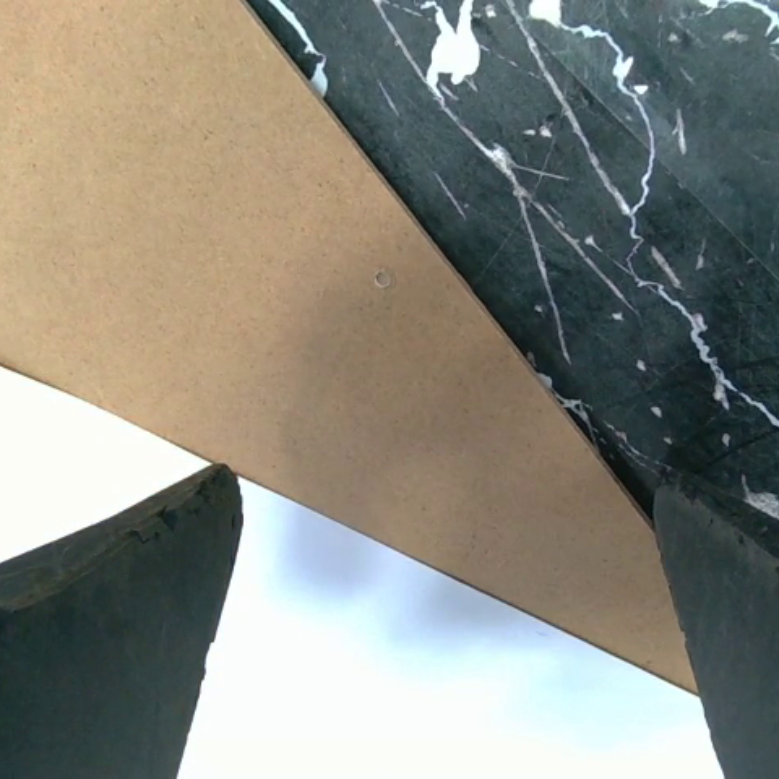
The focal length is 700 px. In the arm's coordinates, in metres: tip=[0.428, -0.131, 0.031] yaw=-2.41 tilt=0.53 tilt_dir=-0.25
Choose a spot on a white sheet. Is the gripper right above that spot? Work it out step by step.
White sheet: pixel (387, 677)
Spot straight below the gripper: (464, 451)
Gap right in the image ~ -0.023 m
Gap up in the image ~ -0.079 m
Image right, in the arm's axes = (cos(yaw), sin(yaw)) = (cos(-2.41), sin(-2.41)) = (-0.744, -0.668)
Image up, in the arm's axes = (-sin(yaw), cos(yaw)) = (0.668, -0.744)
Move = gap right * image right + gap up * image up = -0.023 * (-0.744, -0.668) + (-0.079) * (0.668, -0.744) = (-0.036, 0.074) m
New position = tip + move = (0.428, -0.131) + (-0.036, 0.074) = (0.392, -0.057) m
Length of the move = sqrt((-0.036)**2 + 0.074**2) = 0.082 m
Lined up (within 0.02 m)? 0.082 >= 0.02, so no
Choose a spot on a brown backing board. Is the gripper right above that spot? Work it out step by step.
Brown backing board: pixel (138, 228)
Spot straight below the gripper: (464, 451)
Gap right in the image ~ -0.080 m
Gap up in the image ~ 0.045 m
Image right, in the arm's axes = (cos(yaw), sin(yaw)) = (cos(-2.41), sin(-2.41)) = (-0.744, -0.668)
Image up, in the arm's axes = (-sin(yaw), cos(yaw)) = (0.668, -0.744)
Move = gap right * image right + gap up * image up = -0.080 * (-0.744, -0.668) + 0.045 * (0.668, -0.744) = (0.090, 0.020) m
New position = tip + move = (0.428, -0.131) + (0.090, 0.020) = (0.518, -0.111) m
Length of the move = sqrt(0.090**2 + 0.020**2) = 0.092 m
Lined up (within 0.02 m)? 0.092 >= 0.02, so no
